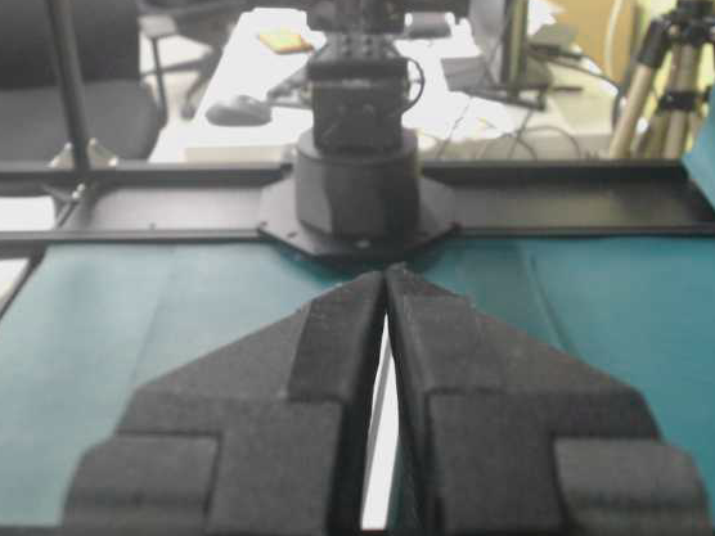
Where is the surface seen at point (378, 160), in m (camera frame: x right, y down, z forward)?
(0.020, -0.100, 0.779)

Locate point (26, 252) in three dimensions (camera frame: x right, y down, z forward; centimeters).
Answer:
(-32.6, -1.5, 82.6)

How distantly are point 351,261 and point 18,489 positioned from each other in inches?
13.85

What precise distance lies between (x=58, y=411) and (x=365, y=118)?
0.369 metres

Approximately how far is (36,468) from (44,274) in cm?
26.2

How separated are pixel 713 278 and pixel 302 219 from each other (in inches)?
15.28

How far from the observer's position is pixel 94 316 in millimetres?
718

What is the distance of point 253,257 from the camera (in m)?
0.800

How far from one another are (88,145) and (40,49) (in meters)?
0.960

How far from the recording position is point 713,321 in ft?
2.306

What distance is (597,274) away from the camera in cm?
76.6

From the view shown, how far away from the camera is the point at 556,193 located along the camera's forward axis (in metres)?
0.912

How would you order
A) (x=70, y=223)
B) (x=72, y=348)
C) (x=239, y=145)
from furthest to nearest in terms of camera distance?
(x=239, y=145), (x=70, y=223), (x=72, y=348)

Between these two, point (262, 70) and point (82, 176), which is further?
point (262, 70)

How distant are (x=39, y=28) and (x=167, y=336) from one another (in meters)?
1.307

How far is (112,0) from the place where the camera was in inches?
70.57

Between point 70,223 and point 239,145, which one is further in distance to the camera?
point 239,145

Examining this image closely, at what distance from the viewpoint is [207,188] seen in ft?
3.081

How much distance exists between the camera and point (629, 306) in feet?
2.365

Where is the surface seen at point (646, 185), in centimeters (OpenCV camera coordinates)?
(32.1, -9.1, 93.1)

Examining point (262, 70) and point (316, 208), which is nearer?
point (316, 208)

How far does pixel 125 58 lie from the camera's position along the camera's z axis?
72.31 inches

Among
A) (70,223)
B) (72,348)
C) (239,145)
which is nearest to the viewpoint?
(72,348)
